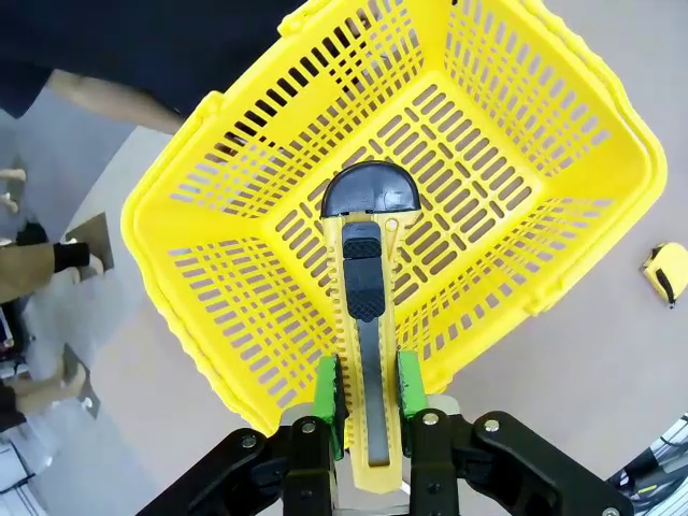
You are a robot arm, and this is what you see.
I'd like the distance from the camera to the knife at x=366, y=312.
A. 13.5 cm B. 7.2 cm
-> A. 13.5 cm
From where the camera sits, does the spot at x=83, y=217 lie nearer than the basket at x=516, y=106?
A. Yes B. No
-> B. No
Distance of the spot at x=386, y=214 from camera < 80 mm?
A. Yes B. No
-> B. No
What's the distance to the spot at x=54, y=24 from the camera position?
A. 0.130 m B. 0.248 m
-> B. 0.248 m
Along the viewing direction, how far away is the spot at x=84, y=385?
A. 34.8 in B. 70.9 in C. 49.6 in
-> B. 70.9 in
